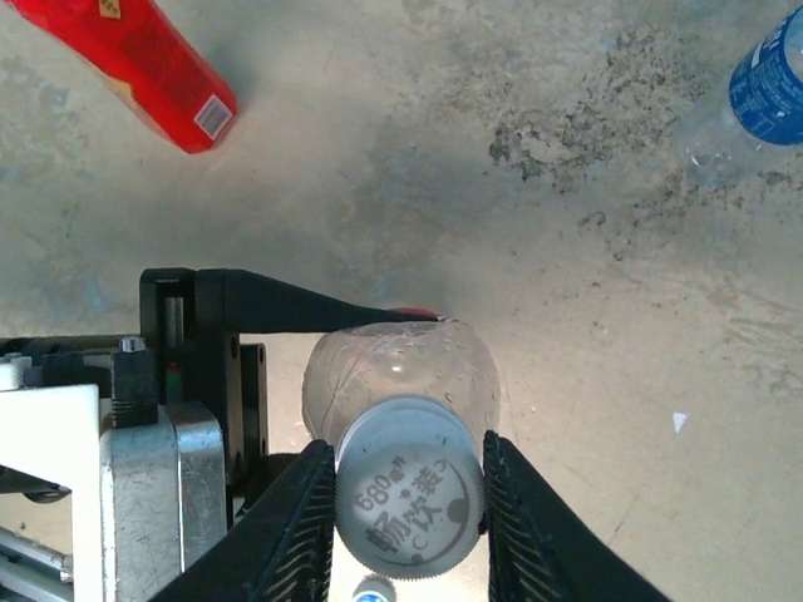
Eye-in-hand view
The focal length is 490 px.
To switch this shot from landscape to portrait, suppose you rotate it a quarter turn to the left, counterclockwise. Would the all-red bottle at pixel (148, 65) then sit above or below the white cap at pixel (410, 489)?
Below
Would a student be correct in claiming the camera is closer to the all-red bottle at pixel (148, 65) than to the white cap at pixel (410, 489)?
No
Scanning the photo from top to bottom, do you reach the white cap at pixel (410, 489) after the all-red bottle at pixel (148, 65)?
Yes
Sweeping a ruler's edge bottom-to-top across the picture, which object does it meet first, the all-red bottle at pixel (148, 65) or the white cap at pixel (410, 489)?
The white cap
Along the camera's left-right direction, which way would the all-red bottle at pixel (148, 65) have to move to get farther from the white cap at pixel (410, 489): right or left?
Left
